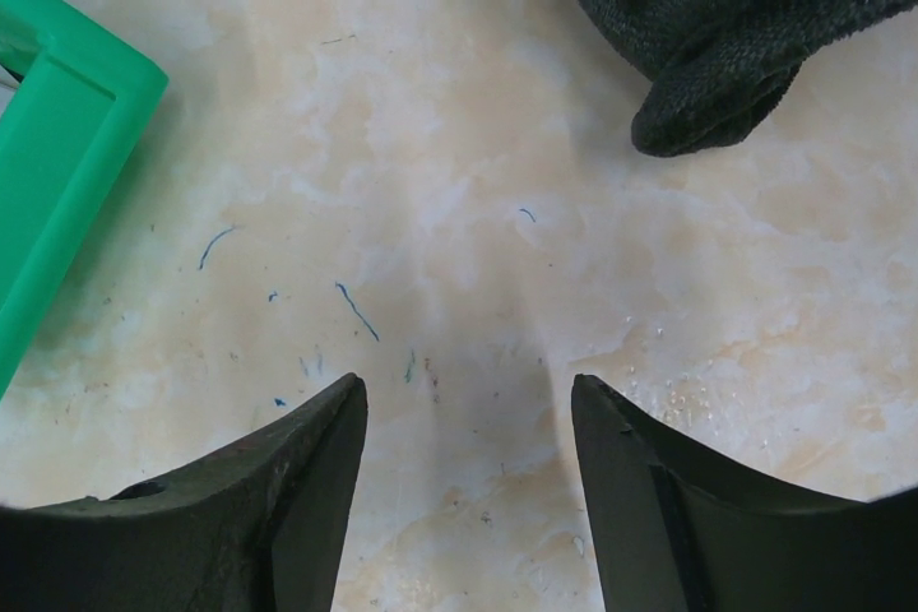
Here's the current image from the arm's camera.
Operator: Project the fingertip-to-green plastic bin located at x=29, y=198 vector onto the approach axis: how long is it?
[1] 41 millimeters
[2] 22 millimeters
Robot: [1]
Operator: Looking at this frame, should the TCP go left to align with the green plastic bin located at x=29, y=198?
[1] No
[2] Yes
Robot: [2]
